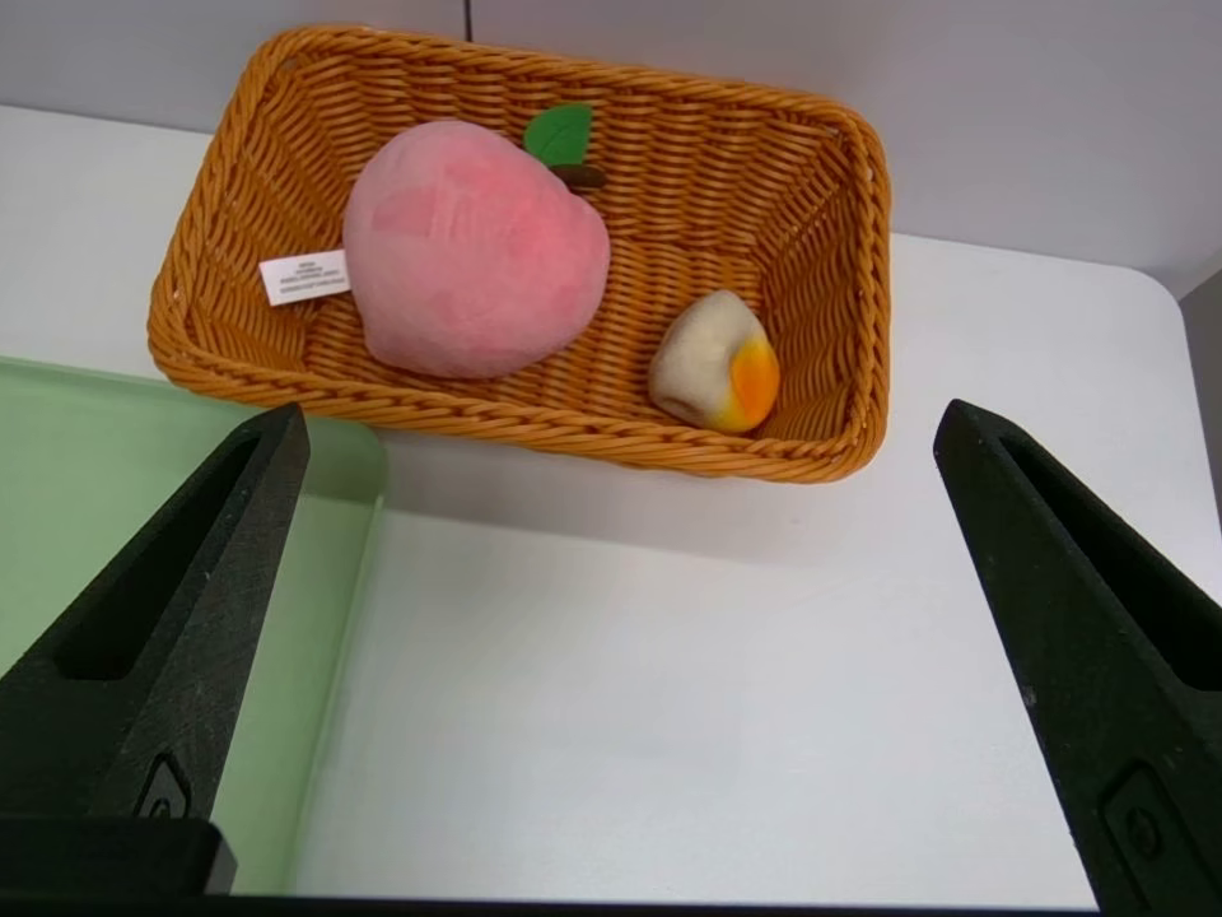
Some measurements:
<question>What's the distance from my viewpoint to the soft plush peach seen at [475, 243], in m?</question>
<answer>About 0.337 m from the camera.</answer>
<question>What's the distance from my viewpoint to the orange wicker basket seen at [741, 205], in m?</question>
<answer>About 0.423 m from the camera.</answer>
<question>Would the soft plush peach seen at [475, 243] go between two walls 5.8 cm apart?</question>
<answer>No.</answer>
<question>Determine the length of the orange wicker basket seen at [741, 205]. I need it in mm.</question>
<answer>I'd say 299 mm.</answer>
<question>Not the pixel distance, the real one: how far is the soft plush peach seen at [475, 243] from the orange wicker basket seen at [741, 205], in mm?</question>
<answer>Somewhere around 161 mm.</answer>
